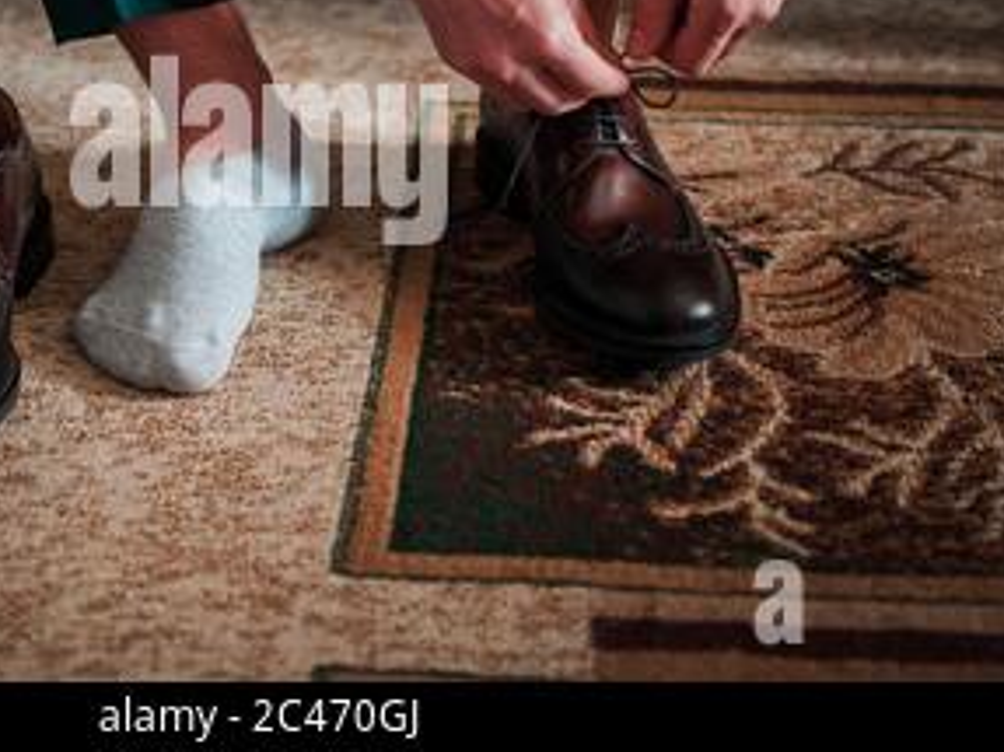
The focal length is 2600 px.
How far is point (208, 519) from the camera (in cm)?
143.3
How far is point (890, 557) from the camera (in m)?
1.384
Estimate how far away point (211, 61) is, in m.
1.605
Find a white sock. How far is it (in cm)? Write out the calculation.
Position in the image: (194, 278)
Edges: (113, 376), (295, 169)
Size in pixels = sqrt((295 - 113)**2 + (376 - 169)**2) = 276 px
Real size ~ 16.7 cm
Distance from the camera = focal length * real size / size in pixels = 2600 * 16.7 / 276 = 157.3 cm
